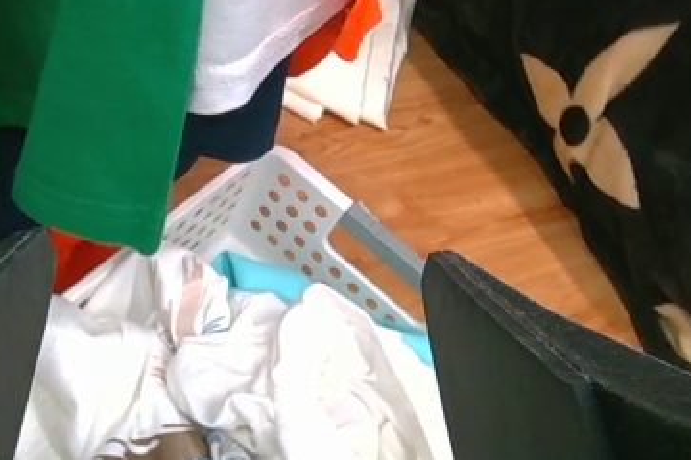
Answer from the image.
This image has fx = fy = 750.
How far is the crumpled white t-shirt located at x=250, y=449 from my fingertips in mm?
189 mm
